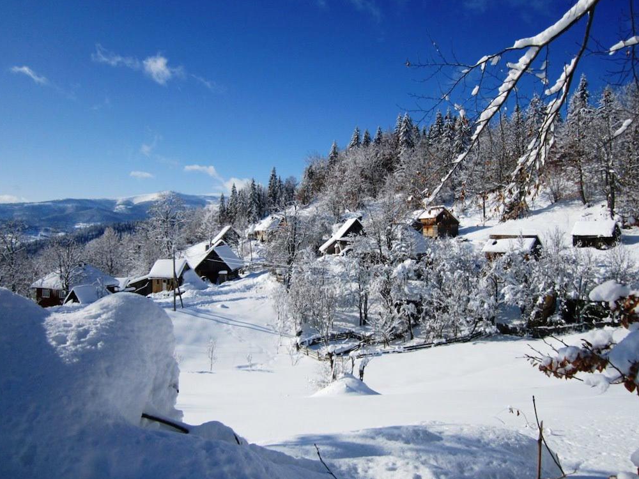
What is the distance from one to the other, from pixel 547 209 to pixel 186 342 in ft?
131

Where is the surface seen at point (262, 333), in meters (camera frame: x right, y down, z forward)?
(-4.40, 7.25, 25.82)

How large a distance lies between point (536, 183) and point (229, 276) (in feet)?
145

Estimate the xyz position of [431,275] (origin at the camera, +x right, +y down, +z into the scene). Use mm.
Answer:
(8899, 2871, 26703)

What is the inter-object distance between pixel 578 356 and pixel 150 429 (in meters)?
2.73

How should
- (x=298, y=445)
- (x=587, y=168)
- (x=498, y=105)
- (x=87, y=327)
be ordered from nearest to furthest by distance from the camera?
(x=87, y=327)
(x=498, y=105)
(x=298, y=445)
(x=587, y=168)

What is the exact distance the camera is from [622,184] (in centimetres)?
414

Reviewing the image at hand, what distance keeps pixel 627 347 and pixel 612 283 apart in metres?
0.44

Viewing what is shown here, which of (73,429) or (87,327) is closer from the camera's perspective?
(73,429)

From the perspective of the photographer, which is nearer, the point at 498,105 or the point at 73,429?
the point at 73,429

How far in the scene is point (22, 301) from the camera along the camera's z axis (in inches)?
93.0

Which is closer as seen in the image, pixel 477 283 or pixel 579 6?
pixel 579 6

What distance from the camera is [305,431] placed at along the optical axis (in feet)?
15.7

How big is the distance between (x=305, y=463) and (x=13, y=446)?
7.49ft

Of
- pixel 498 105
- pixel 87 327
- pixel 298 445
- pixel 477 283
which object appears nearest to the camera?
pixel 87 327

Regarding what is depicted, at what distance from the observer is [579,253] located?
2578 cm

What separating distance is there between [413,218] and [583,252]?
99.7 ft

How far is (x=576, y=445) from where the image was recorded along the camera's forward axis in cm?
456

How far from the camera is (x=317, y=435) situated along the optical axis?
4266 millimetres

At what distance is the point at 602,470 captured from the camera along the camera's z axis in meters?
3.79

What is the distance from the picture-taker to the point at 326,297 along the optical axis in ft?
85.5

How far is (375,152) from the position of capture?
61.1 metres

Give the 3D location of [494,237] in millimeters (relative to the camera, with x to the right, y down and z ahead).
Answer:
(17558, -216, 33723)
